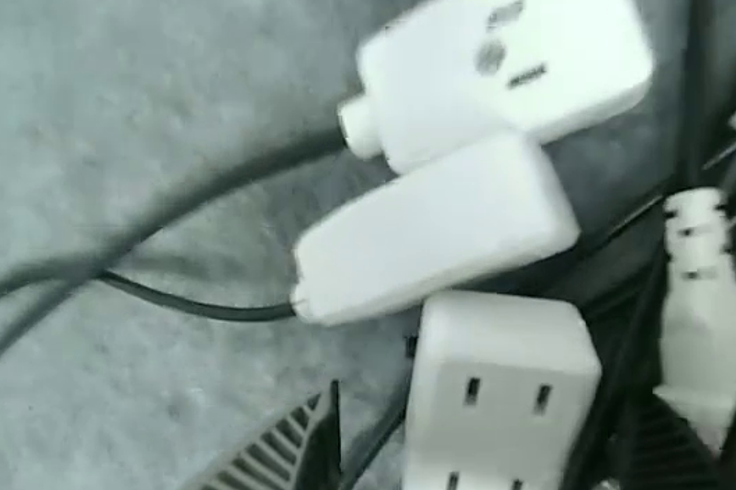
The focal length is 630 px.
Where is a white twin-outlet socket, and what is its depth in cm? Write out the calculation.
Location: (498, 412)
Endpoints: (406, 412), (580, 430)
Size in the image = √((580 − 406)² + (430 − 412)²) = 175 px
Real size ≈ 3.3 cm
Distance from the camera = focal length × real size ÷ size in the image = 630 × 3.3 ÷ 175 = 11.9 cm
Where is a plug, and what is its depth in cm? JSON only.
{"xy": [706, 322], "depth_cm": 11.5}
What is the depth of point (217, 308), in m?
0.165
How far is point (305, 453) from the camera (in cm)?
10.5
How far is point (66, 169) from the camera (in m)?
0.184
